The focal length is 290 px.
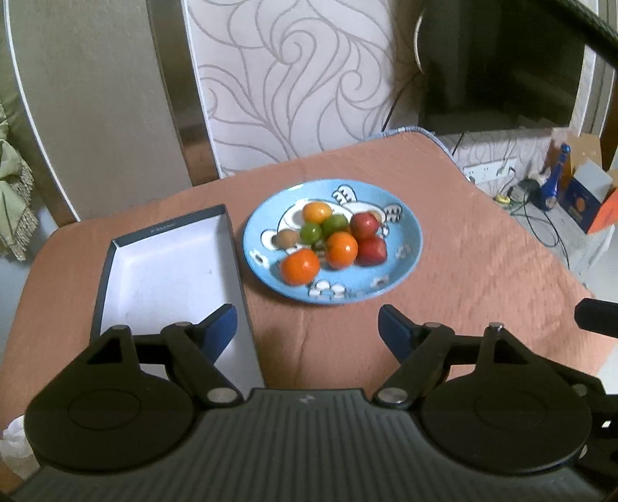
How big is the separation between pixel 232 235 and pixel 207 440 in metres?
0.317

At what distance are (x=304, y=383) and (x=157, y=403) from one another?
202 millimetres

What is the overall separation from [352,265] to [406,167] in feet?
0.862

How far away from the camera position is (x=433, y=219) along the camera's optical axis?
379 mm

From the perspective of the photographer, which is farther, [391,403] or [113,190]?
[113,190]

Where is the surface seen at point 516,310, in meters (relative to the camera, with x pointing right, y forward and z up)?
(0.235, 0.258, -0.076)

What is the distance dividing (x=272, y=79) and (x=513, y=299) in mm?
551

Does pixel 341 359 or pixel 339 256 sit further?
pixel 339 256

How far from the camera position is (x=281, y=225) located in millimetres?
376

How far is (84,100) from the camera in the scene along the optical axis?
0.345 meters

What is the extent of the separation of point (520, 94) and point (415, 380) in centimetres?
94.0

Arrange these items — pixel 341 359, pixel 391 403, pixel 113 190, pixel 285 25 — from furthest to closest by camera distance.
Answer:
pixel 113 190 → pixel 285 25 → pixel 341 359 → pixel 391 403

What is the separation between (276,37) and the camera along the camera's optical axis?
17.65 inches

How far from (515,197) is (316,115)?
0.967 m

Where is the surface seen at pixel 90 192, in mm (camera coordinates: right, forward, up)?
(-441, 456, 101)

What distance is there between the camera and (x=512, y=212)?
93.9 centimetres

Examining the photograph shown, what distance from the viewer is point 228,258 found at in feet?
1.128

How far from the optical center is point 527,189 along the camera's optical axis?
0.967 meters

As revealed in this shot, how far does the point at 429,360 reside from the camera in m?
0.080

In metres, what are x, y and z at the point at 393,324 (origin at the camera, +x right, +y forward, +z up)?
(0.037, 0.120, -0.036)

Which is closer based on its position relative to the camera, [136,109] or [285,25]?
[136,109]

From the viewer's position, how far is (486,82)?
0.550 metres

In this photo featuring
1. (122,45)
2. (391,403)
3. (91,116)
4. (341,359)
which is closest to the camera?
(391,403)
